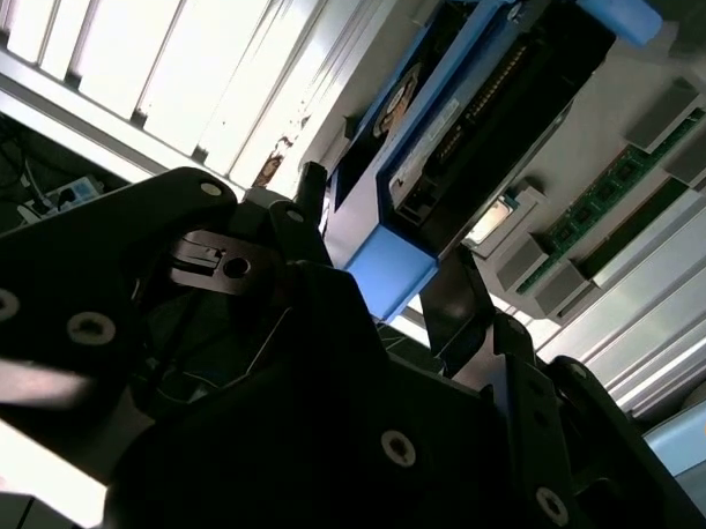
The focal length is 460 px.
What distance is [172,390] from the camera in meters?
1.50

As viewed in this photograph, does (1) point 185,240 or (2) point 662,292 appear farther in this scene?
(2) point 662,292

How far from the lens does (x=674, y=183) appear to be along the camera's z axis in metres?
0.28

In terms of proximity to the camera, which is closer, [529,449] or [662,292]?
[529,449]

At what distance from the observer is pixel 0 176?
1.15 m

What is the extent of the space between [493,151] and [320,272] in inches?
2.29

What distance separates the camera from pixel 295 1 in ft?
0.78

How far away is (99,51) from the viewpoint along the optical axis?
0.25 meters

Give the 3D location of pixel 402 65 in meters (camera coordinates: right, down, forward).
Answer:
(0.025, -0.100, 0.228)

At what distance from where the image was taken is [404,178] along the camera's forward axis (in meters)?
0.13

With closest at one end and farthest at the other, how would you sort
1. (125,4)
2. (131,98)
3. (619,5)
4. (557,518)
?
1. (557,518)
2. (619,5)
3. (125,4)
4. (131,98)

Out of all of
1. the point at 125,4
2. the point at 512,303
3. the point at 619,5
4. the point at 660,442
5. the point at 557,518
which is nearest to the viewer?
the point at 557,518

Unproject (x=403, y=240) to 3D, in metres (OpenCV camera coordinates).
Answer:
(0.014, -0.007, 0.127)

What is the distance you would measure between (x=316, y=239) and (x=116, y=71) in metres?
0.22

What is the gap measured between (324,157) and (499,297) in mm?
157

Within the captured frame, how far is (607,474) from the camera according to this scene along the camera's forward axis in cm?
9.9

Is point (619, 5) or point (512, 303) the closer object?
point (619, 5)

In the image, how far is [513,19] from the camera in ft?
0.38

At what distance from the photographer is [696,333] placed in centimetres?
34.7

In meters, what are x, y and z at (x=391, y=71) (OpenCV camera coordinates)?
(0.021, -0.106, 0.249)

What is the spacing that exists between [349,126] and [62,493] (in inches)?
8.91

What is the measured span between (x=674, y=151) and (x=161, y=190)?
290 mm

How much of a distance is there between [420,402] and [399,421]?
16mm
